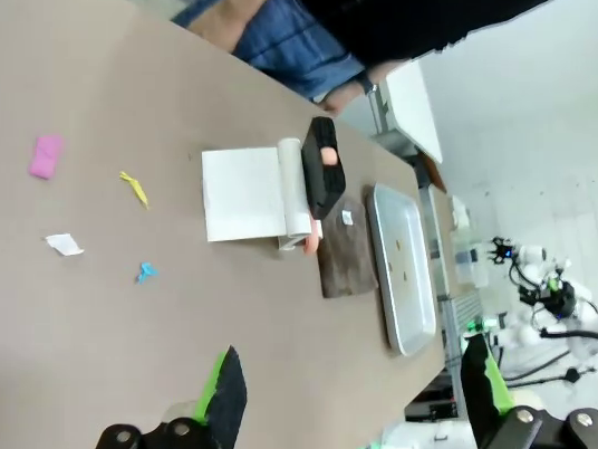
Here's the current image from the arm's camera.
the scraps at (45, 158) camera range:
282 mm
est. distance the scraps at (45, 158) to the table at (97, 318):
137 mm
front-most of the spot at (561, 165), the table at (97, 318):
The table at (97, 318)
sensor-to-spot at (478, 115) distance:
3350 mm
greater camera distance (the spot at (434, 211), the spot at (210, 115)):
The spot at (434, 211)
farther one between the spot at (194, 55) and the spot at (146, 212):
The spot at (194, 55)
the spot at (42, 35) z distance from camera:
287 mm
